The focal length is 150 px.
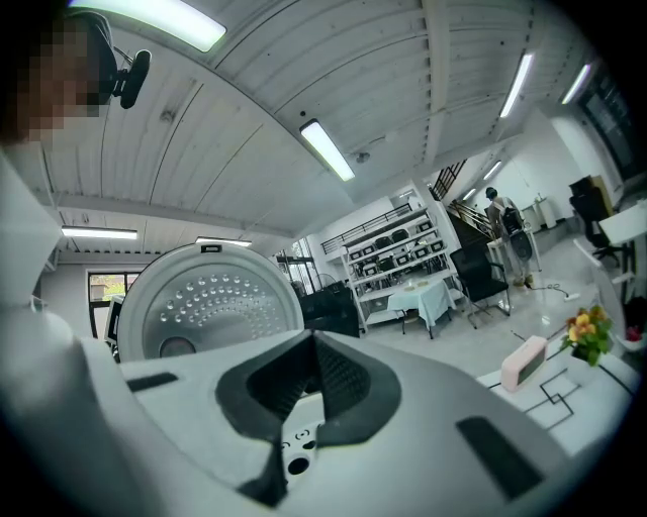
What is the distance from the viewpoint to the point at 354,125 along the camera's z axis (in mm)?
1560

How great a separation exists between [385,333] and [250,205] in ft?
10.719

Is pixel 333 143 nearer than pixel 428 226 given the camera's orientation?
Yes

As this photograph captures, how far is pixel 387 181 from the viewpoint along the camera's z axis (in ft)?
9.886

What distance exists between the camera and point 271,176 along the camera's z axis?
6.672 ft

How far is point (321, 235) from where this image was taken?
5.816 m

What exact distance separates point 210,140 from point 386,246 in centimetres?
311.7

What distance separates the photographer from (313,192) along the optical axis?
2772mm

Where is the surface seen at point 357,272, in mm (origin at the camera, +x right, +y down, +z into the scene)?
(958, 321, 3372)

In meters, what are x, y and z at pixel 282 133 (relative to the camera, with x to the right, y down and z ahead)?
(-0.325, -1.255, 1.276)

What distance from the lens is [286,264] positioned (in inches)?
181.29

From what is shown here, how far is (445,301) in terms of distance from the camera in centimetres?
168.9

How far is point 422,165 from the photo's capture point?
8.587 ft

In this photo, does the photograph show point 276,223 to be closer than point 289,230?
Yes

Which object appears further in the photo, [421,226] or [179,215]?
[421,226]

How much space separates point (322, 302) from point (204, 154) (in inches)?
77.49

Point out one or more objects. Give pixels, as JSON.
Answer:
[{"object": "plate", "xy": [212, 302]}]

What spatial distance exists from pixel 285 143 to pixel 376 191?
2.352 m
